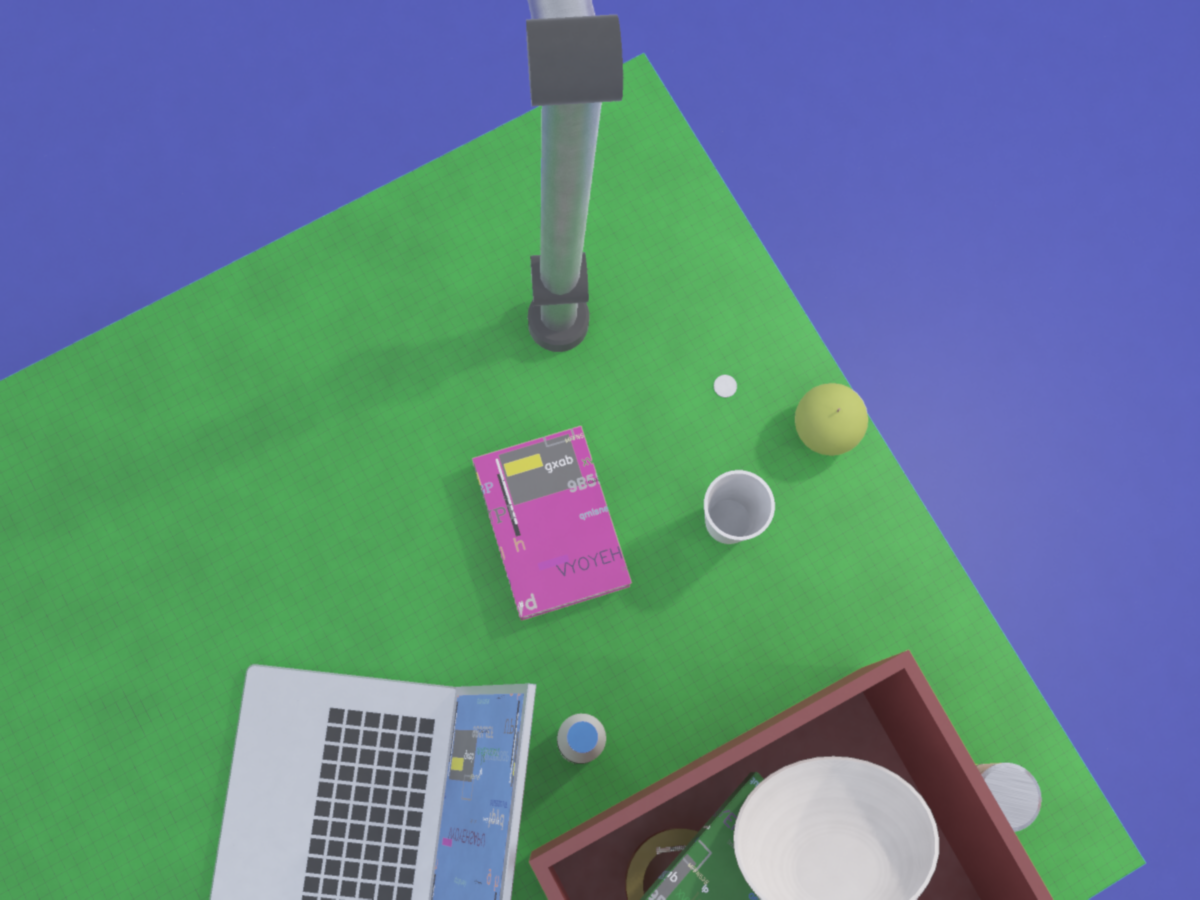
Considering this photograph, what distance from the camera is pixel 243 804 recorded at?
1.553 metres

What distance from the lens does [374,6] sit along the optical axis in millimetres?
2787

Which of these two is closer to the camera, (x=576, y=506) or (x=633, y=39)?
(x=576, y=506)

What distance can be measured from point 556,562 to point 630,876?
0.332 meters

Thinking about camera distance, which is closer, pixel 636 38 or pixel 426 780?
pixel 426 780

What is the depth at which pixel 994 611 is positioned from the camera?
257.9 centimetres

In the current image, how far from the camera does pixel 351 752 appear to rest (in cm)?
156.7

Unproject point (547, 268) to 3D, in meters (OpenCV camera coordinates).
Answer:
(-0.050, -0.172, 1.427)

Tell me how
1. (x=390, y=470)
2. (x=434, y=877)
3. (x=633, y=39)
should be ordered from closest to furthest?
(x=434, y=877) → (x=390, y=470) → (x=633, y=39)

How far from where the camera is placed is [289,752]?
5.137 feet

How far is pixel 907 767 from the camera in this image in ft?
5.197

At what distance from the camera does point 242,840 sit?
5.069ft

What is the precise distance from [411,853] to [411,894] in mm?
41

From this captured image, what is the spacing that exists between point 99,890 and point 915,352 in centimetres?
168.2

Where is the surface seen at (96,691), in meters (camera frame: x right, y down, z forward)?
(-0.530, 0.254, 1.585)

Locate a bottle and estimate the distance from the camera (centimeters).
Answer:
(581, 738), 145.7 centimeters

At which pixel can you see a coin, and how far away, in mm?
[725,386], 1678 mm

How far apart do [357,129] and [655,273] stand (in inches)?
47.47

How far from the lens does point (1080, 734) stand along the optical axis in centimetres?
253.8
